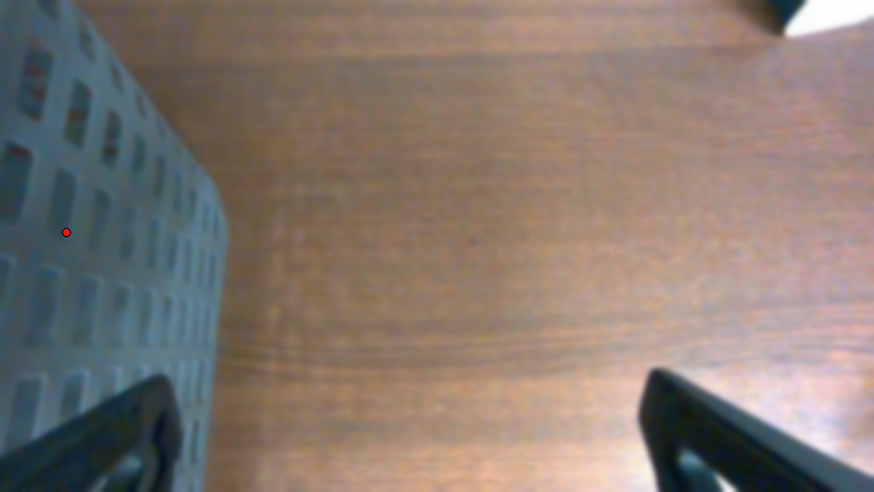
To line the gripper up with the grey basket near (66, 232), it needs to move 127mm left.
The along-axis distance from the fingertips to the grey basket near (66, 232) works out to 82mm.
